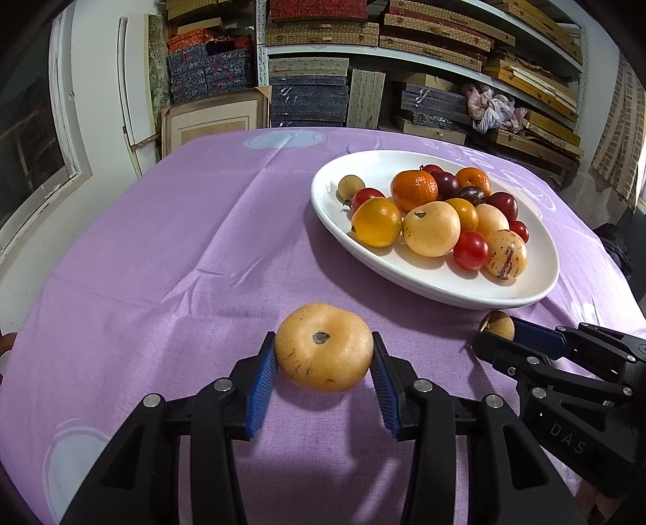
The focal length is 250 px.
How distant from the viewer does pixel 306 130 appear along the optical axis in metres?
0.50

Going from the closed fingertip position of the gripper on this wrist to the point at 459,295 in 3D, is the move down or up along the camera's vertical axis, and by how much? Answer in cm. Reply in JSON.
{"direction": "up", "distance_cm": 2.3}

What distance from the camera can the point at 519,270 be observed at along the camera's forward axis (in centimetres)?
15.3

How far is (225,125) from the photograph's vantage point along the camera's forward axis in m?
1.01

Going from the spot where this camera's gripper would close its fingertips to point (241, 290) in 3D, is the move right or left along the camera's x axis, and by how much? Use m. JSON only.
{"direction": "left", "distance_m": 0.059}

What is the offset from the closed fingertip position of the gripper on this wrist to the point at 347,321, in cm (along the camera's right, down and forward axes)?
(1.1, -1.4, -2.2)

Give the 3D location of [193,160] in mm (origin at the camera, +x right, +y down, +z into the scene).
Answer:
(-243, -214, 383)

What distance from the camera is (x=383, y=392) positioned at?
0.284ft

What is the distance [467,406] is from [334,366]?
55 mm

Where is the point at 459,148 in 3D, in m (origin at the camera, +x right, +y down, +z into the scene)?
(0.334, -0.311, 0.490)

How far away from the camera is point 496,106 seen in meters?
0.79

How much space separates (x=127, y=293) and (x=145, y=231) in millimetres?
97

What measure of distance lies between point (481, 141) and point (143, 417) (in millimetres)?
1497

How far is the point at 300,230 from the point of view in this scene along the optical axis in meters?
0.22

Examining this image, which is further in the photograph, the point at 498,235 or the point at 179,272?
the point at 179,272

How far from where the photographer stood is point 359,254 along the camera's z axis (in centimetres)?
15.0

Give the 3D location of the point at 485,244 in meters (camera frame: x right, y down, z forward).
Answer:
(0.124, -0.023, 0.162)

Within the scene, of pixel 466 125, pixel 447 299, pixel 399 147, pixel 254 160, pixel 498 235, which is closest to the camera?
pixel 447 299

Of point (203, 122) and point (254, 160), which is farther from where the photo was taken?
point (203, 122)

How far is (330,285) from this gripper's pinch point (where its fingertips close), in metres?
0.05

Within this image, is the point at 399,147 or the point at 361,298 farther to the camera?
the point at 399,147

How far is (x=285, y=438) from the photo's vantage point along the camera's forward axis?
0.347 ft

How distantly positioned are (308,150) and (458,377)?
39.5cm

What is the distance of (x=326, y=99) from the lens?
1.01 m

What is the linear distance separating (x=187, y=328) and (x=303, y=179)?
0.23m

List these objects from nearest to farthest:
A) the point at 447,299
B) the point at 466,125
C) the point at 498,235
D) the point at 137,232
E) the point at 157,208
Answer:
the point at 447,299 < the point at 498,235 < the point at 137,232 < the point at 157,208 < the point at 466,125

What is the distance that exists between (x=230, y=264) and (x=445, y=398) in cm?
17.6
